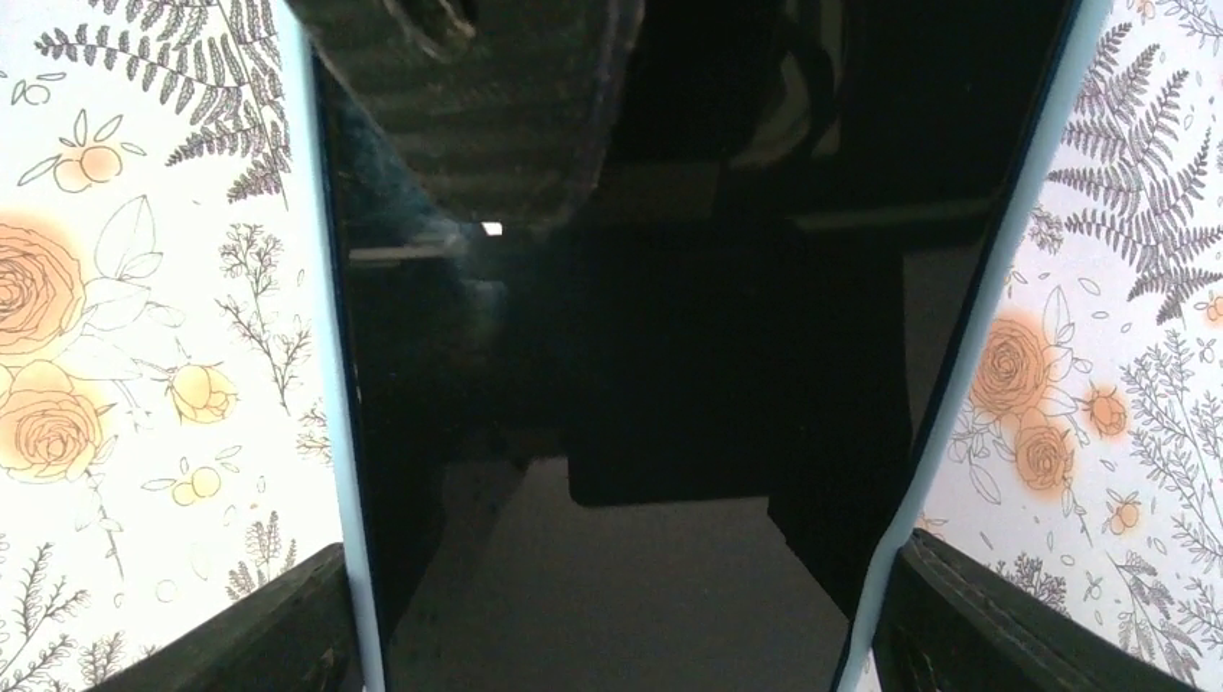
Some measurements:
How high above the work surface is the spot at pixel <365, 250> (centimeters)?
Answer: 14
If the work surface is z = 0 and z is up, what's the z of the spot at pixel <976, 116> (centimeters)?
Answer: 15
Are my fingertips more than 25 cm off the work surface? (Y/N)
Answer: N
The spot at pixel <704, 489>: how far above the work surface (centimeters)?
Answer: 13
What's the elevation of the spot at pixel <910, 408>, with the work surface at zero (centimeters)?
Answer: 14
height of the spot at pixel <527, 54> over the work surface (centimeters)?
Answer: 16
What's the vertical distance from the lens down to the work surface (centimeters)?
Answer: 21
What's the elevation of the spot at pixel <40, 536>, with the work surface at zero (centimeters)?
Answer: 0
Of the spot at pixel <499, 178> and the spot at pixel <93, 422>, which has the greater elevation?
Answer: spot at pixel <499, 178>
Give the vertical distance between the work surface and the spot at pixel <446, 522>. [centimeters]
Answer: 12
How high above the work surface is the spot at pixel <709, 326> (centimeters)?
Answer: 14
